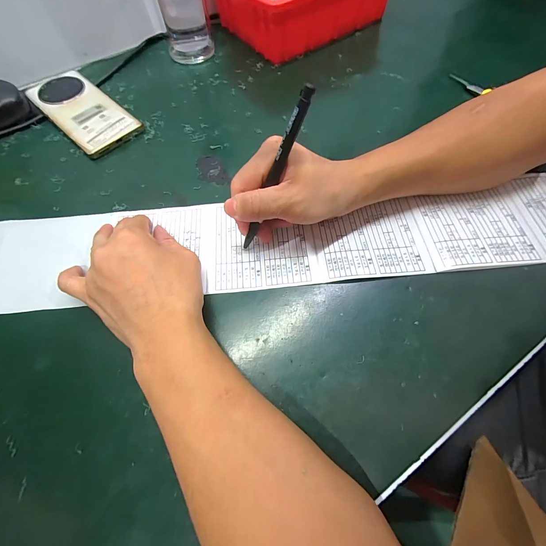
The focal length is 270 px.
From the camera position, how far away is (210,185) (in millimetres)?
298

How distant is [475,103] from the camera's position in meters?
0.23

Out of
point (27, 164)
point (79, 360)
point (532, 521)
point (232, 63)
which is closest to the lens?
point (79, 360)

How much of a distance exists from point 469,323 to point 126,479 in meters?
0.28

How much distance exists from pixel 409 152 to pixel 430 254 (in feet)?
0.30

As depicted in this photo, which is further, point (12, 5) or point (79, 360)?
point (12, 5)

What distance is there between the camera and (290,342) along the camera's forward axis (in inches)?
8.66

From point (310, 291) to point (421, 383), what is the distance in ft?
0.35

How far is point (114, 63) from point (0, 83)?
0.14 meters

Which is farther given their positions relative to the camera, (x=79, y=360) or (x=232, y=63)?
(x=232, y=63)

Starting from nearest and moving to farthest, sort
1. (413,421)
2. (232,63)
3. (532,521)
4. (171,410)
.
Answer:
1. (171,410)
2. (413,421)
3. (532,521)
4. (232,63)

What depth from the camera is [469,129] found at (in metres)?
0.23

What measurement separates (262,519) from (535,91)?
14.02 inches

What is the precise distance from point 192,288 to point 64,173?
244 mm

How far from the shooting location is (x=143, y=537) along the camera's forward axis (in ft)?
0.55

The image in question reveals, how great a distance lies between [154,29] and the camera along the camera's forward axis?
412 millimetres

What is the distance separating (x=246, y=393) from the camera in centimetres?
16.9

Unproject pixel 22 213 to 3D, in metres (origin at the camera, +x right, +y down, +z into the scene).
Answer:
(-0.262, -0.062, 0.286)

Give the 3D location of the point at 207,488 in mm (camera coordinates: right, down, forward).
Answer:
(-34, 113, 143)

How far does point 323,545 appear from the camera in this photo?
120 millimetres

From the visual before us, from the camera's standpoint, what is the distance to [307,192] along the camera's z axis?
20.7cm

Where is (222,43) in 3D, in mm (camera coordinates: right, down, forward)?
(-78, -356, 422)
